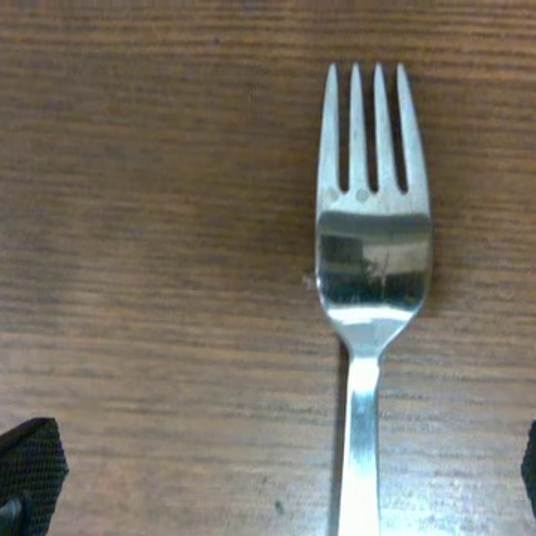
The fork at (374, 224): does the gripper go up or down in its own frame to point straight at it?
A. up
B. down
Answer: A
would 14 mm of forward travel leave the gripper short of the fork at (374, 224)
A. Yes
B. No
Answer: A
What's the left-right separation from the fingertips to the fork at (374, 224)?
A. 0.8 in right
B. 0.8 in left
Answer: A
